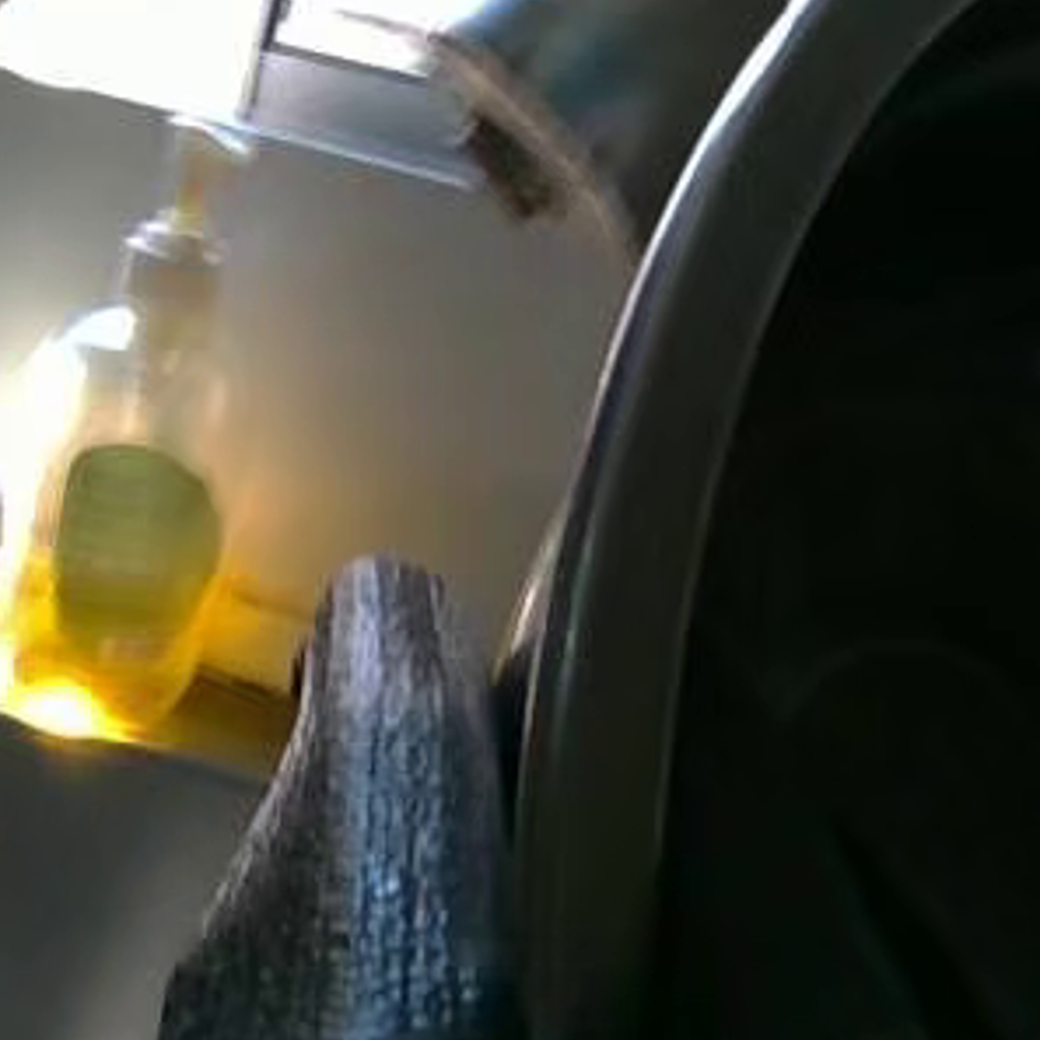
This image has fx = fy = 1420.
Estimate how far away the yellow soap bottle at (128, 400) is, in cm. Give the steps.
True size ≈ 16.3 cm
Edges: (87, 732), (152, 217)
Size in the image = √((152 - 87)² + (732 - 217)²) = 519 px
Distance from the camera = focal length × true size / size in the image = 1420 × 16.3 / 519 = 44.6 cm
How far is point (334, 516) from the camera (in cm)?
48.8
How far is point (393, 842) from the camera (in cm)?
6.5
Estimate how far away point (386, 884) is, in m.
0.06
